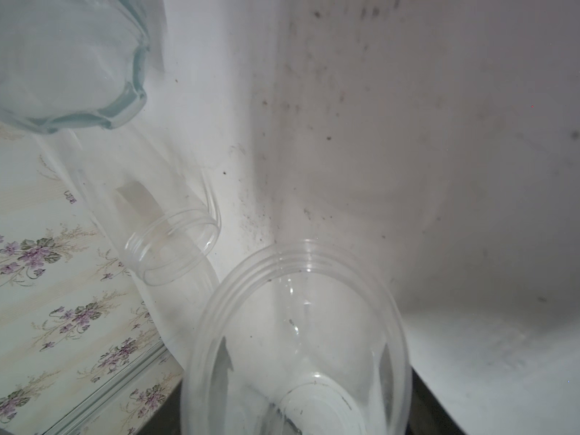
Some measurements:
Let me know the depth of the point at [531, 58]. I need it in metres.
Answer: It's roughly 0.044 metres from the lens.
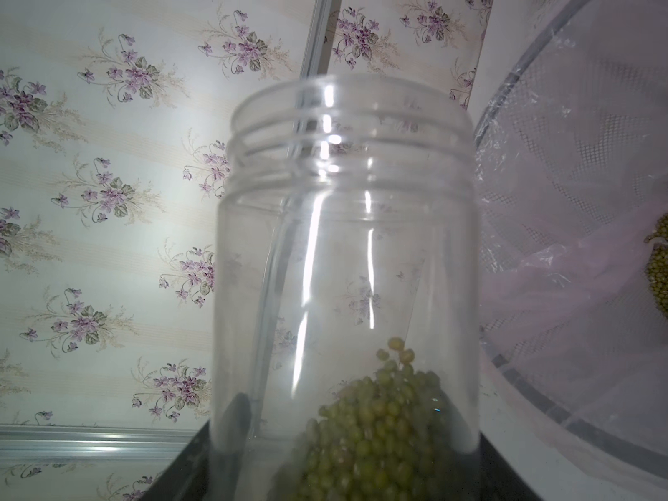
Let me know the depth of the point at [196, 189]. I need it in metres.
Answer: It's roughly 0.577 metres from the lens.
